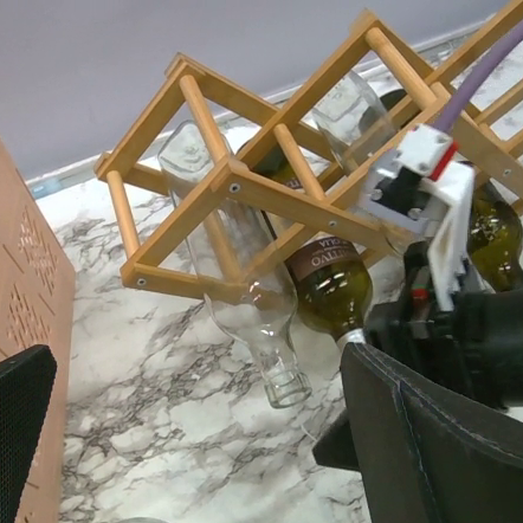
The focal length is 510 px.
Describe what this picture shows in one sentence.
Clear and green glass bottles rest in a folding wooden rack on a marble-patterned surface, with dark robotic gripper parts in the foreground.

Along the approach direction, how far must the gripper still advance to reach the green bottle at pixel (330, 290)?
About 19.5 cm.

lateral offset of the green bottle at pixel (330, 290) from the gripper fingers?
10.1 cm to the right.

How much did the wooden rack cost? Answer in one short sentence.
I can't tell the rack's price from the photo.

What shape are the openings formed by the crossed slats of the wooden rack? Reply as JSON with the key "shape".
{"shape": "diamond"}

